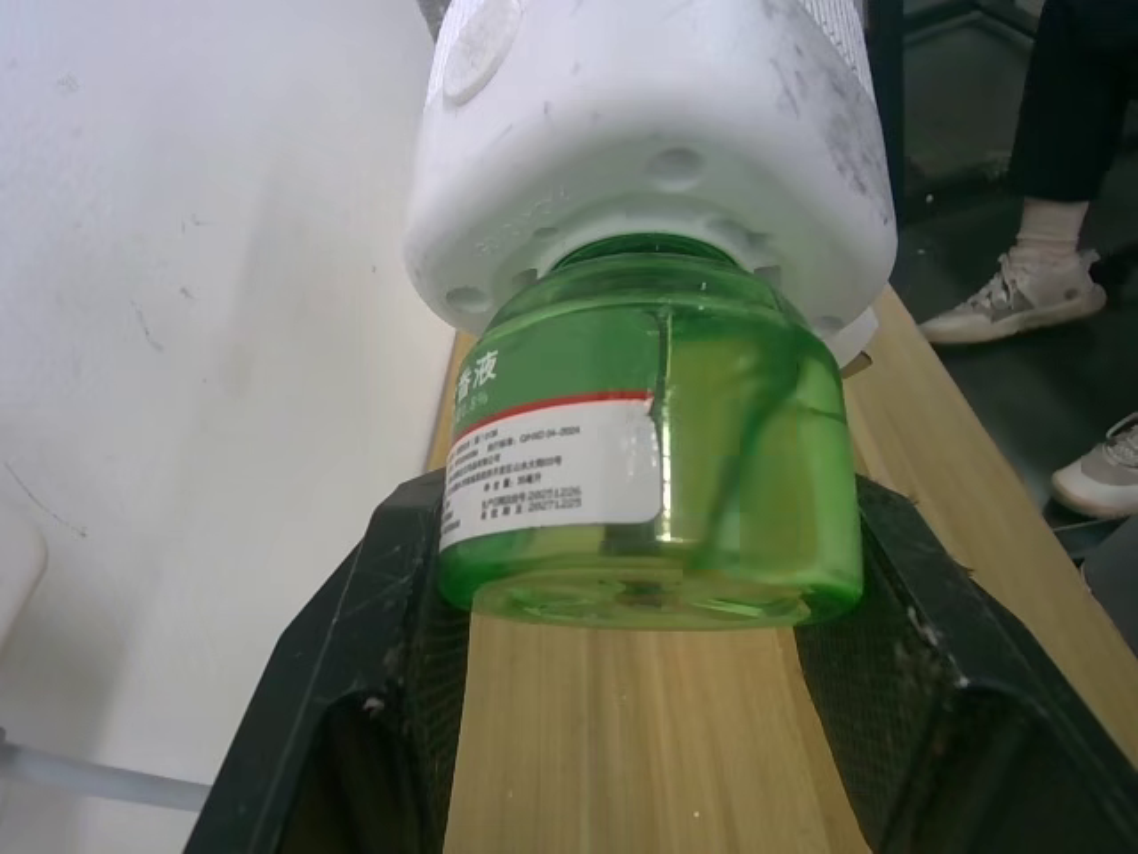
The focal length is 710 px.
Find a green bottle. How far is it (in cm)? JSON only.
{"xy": [649, 463], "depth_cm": 5.9}
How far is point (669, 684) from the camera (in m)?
0.280
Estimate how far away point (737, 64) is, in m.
0.065
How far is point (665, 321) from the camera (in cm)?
6.4
